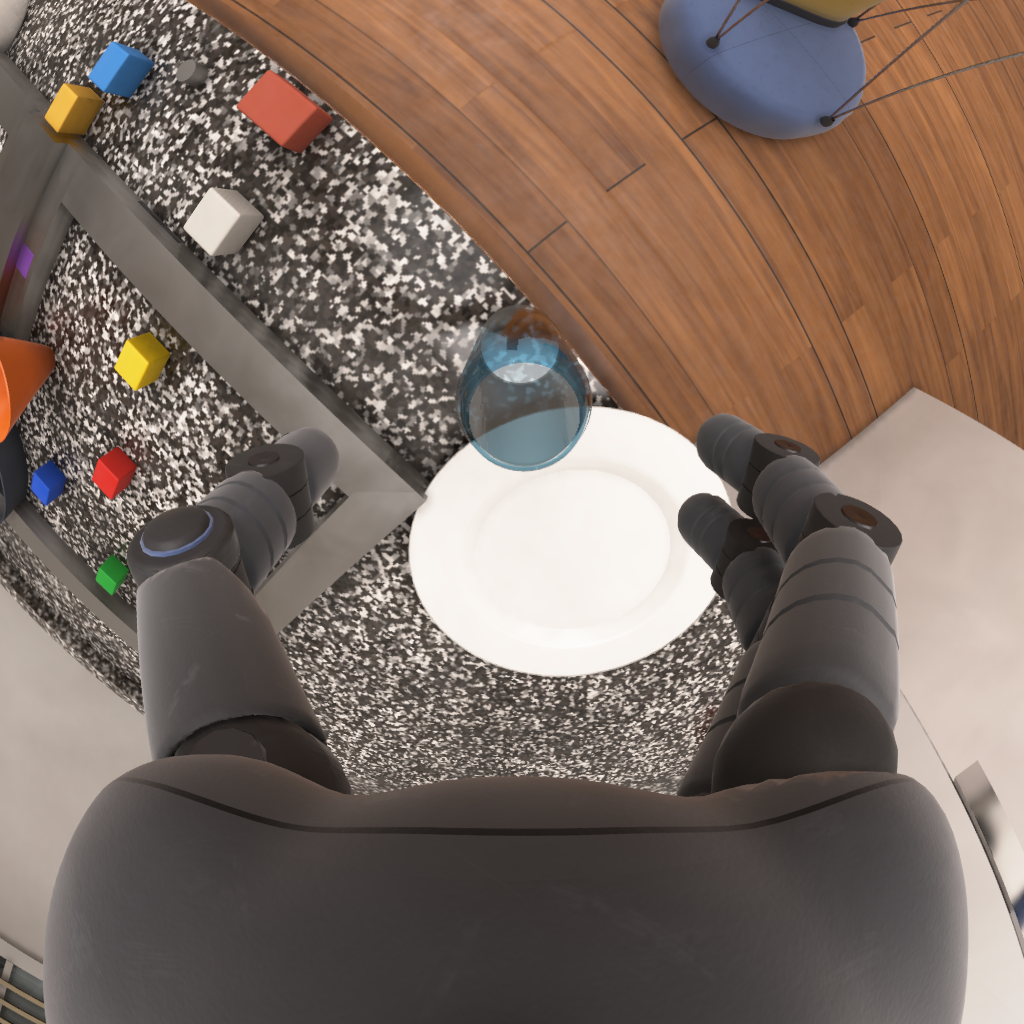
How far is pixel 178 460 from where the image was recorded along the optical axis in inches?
13.03

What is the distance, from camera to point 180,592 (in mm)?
68

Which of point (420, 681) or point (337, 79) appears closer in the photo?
point (420, 681)

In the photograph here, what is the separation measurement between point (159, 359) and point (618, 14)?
132.5 cm

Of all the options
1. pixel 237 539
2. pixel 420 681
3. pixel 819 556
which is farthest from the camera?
pixel 420 681

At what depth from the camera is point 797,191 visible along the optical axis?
903 mm

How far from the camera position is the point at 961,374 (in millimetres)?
1114

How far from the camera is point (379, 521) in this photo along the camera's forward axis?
13.03 inches

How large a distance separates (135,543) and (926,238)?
6.094 feet

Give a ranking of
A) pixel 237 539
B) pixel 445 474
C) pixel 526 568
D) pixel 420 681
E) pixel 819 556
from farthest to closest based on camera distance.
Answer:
1. pixel 420 681
2. pixel 526 568
3. pixel 445 474
4. pixel 237 539
5. pixel 819 556

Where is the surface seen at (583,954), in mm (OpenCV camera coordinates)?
(4, 25, 18)

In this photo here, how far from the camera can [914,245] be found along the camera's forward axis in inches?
36.21

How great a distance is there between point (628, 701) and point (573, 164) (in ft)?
3.763

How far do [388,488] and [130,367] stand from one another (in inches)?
8.98

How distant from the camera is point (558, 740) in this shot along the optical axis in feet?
1.698

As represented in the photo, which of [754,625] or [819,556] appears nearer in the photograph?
[819,556]

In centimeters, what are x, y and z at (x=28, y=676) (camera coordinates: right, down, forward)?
(-114.0, 38.8, 63.2)

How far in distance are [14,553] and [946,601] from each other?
175.1 centimetres

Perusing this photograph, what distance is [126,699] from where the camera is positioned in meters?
0.495

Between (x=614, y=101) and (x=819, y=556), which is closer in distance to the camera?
(x=819, y=556)

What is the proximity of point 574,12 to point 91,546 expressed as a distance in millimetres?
1468

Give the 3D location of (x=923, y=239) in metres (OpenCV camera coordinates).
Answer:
(1.315, -0.871, 0.902)

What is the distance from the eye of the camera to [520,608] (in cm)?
39.9
